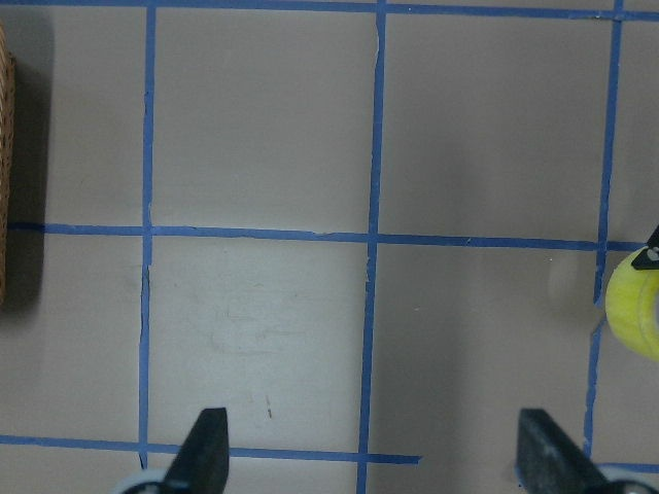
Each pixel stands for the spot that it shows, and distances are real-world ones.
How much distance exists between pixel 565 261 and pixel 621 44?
0.23 m

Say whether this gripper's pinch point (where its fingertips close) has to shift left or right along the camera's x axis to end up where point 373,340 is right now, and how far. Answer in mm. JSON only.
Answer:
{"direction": "right", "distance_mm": 30}

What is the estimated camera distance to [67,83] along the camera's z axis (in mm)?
502

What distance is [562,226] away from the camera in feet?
1.64

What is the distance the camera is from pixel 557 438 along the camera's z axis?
0.12 meters

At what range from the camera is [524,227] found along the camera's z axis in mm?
502

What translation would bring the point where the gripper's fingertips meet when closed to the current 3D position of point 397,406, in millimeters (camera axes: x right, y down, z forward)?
(57, 114, 353)

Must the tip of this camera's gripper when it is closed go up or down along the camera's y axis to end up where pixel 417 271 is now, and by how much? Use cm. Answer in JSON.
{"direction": "up", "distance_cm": 3.2}

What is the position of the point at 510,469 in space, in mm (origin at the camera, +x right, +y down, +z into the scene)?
(191, 243, 515)

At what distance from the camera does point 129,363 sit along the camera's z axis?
1.692ft

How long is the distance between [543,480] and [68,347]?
1.709 feet

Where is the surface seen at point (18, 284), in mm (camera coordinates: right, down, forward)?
(-342, 42, 513)

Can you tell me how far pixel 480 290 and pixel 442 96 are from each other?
20.8 centimetres

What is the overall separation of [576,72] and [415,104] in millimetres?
169

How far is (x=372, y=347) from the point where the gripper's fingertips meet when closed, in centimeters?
35.5

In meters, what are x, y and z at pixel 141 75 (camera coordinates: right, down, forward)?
(-0.202, -0.180, 0.500)

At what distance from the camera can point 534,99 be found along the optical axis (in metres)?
0.49

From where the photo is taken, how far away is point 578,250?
0.50 meters

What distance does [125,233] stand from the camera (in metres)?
0.51

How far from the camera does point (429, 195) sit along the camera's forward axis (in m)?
0.50

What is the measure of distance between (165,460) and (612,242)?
0.54 meters

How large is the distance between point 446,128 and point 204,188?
0.26 m
